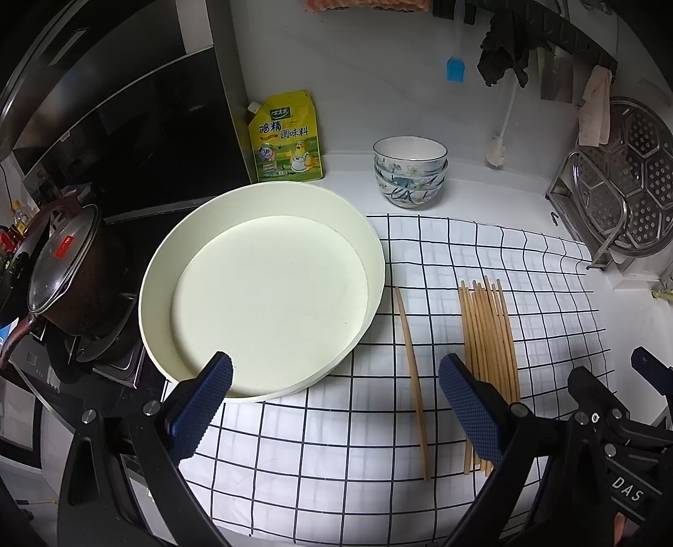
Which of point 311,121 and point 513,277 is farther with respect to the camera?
point 311,121

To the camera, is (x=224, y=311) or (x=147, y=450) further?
(x=224, y=311)

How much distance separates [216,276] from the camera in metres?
0.323

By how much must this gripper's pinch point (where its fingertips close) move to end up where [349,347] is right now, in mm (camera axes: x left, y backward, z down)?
(-11, -77, 19)

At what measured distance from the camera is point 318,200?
1.110ft

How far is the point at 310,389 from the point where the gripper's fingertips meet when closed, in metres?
0.160

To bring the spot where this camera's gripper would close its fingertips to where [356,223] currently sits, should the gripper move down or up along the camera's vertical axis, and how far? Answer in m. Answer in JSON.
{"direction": "up", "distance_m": 0.107}

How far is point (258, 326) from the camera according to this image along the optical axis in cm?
28.1

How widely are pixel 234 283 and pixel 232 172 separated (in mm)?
229

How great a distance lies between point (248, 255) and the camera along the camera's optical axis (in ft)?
1.115

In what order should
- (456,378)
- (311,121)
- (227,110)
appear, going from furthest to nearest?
(311,121), (227,110), (456,378)

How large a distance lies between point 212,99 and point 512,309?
54.7 cm

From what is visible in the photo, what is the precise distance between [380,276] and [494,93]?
42.3cm

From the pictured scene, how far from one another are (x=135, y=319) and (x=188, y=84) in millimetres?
363

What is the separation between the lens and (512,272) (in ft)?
1.106

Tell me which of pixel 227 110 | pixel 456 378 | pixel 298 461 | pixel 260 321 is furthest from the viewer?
pixel 227 110

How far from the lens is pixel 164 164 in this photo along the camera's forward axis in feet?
1.251

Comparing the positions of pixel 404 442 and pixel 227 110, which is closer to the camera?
pixel 404 442

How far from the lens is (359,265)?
323 millimetres

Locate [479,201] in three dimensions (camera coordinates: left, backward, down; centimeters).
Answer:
(-28.2, -43.3, -15.9)

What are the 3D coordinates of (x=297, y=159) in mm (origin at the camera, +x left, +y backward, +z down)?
(71, -436, -227)

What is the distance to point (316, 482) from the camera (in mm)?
204

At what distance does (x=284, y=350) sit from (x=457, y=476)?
24.1cm

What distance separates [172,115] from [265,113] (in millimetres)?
168

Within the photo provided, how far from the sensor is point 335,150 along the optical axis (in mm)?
457

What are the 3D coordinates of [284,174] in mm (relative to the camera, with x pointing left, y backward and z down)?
(97, -453, -205)

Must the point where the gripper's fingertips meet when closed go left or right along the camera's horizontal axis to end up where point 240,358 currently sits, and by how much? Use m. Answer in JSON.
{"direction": "left", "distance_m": 0.105}
